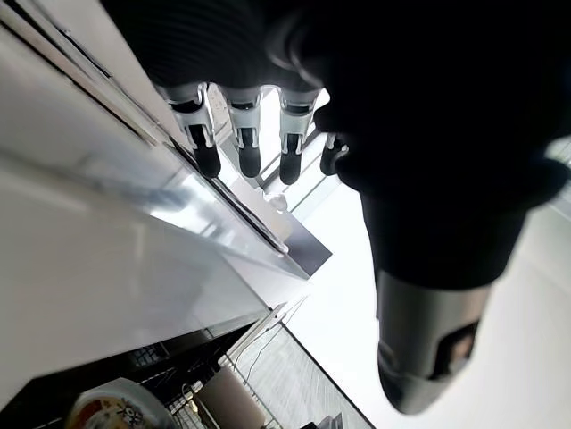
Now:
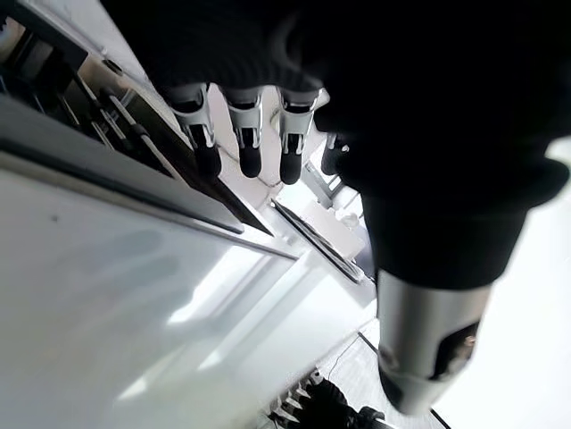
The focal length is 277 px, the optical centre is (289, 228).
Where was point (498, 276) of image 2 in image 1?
on the gripper
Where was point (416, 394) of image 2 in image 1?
on the gripper
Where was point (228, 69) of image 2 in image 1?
on the gripper
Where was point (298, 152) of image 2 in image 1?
on the gripper
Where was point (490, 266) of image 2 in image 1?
on the gripper
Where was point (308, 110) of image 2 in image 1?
on the gripper
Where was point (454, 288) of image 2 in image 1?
on the gripper
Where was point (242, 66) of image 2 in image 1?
on the gripper
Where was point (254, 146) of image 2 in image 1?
on the gripper
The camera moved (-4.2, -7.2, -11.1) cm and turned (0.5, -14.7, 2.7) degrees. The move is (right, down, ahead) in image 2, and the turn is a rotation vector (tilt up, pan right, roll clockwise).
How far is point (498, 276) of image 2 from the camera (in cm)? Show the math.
Same point in image 1: it moves with the camera, so can't triangulate
Estimated depth ≈ 7.0 cm
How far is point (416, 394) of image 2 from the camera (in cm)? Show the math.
Same point in image 1: it moves with the camera, so can't triangulate
Estimated depth ≈ 8.5 cm
